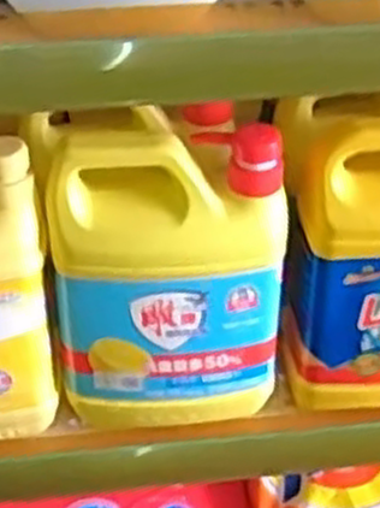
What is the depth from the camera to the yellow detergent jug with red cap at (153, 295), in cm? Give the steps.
Edges: (166, 131), (166, 426)
True size parallel to the image plane ~ 19.1 cm
Size in pixels = 426 - 131 = 295 px
Focal length ~ 950 px
Depth = focal length * true size / size in pixels = 950 * 19.1 / 295 = 61.5 cm
